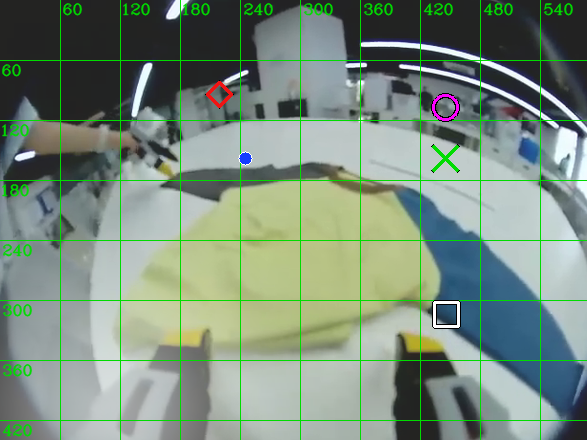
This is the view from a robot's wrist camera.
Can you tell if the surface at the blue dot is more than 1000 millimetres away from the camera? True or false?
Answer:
False
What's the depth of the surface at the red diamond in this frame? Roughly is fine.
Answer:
4878 millimetres
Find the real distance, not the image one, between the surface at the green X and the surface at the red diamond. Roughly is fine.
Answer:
6285 millimetres
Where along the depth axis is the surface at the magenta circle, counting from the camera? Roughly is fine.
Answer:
3551 millimetres
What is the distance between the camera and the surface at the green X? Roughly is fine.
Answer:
463 millimetres
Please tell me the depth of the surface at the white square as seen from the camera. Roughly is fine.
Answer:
119 millimetres
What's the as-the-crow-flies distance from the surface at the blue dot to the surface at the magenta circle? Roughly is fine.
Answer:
5853 millimetres
